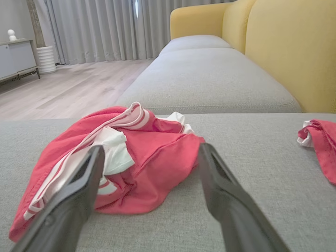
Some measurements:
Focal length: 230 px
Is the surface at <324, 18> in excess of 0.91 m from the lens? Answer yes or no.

no

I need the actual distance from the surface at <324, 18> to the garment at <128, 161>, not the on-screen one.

0.652 m

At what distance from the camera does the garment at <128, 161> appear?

0.233 m

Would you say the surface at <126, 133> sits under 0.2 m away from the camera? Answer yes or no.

no

